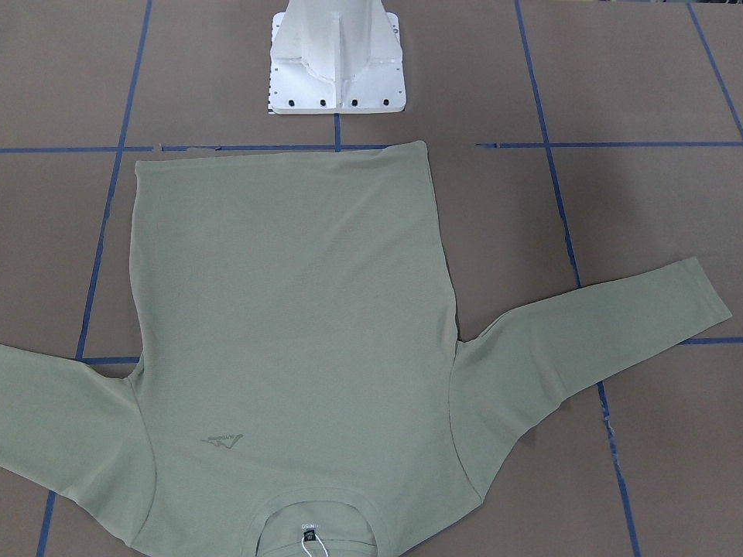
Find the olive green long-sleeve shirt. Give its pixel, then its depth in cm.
(303, 369), 81.4 cm
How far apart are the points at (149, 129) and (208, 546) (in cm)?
73.0
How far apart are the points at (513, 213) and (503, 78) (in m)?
0.316
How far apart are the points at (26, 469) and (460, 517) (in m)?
0.603
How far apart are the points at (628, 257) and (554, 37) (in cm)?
52.8
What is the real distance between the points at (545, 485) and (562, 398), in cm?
13.0
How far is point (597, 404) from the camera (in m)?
0.815
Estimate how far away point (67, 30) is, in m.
1.087
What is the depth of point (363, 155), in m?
0.981
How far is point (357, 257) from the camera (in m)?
0.895
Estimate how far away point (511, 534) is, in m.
0.735
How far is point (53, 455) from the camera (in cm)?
74.9
